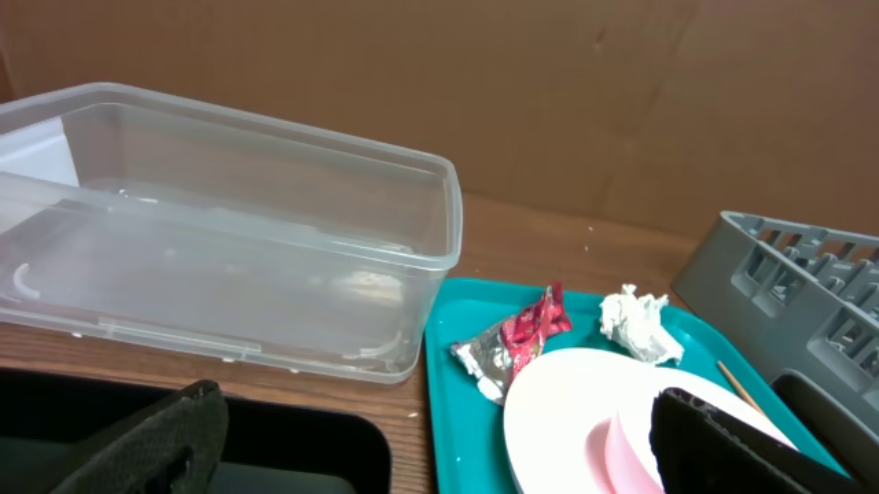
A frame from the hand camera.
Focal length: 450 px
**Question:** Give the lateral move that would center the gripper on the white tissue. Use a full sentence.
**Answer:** With respect to the gripper tips, the lateral displacement of the white tissue is 16.0 cm to the right.

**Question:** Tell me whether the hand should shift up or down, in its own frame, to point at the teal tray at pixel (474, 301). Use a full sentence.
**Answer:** In the gripper's own frame, pointing straight at the teal tray at pixel (474, 301) requires the gripper to move down.

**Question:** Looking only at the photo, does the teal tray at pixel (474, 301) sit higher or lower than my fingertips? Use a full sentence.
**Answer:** In the photo, the teal tray at pixel (474, 301) appears higher than the fingertips.

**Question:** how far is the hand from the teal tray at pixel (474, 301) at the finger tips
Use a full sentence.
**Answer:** The gap from the gripper tips to the teal tray is around 31.6 cm.

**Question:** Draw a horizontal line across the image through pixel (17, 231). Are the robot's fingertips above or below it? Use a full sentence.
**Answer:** In the image, the robot's fingertips are below pixel (17, 231).

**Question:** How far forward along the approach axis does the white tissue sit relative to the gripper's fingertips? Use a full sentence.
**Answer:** The approach depth from the fingertips to the white tissue is about 23.1 cm.

